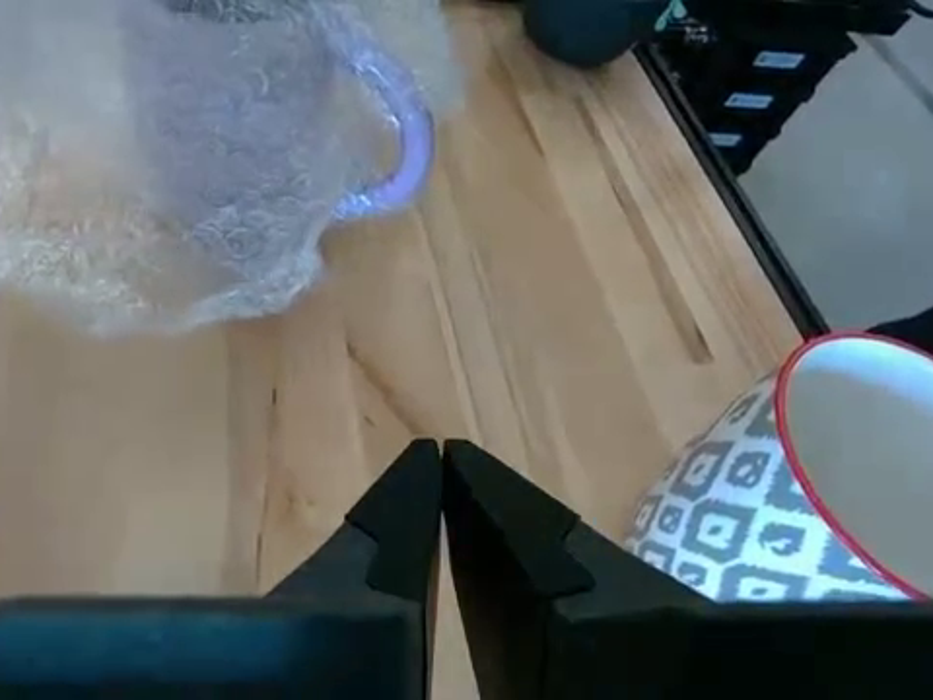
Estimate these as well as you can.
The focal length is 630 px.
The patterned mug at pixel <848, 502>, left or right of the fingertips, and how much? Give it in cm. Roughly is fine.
Right 14cm
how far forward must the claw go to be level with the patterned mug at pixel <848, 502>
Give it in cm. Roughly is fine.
8cm
